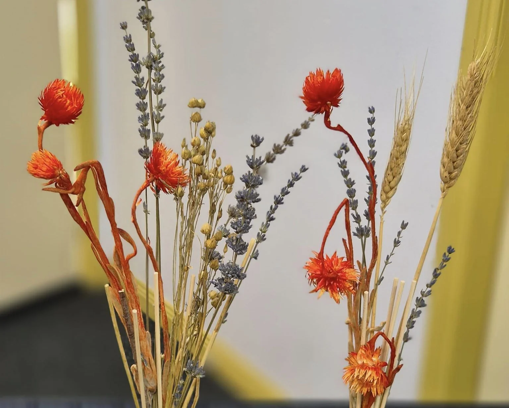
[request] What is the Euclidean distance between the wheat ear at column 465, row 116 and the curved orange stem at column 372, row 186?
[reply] 6.1 cm
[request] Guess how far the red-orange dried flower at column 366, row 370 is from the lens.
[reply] 32.6 cm
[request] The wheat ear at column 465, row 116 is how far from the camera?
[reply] 31.5 cm
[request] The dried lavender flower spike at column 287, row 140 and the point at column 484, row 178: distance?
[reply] 19.8 cm
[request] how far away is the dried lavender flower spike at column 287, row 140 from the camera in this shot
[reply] 36.1 cm
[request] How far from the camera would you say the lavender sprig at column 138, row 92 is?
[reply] 33.7 cm
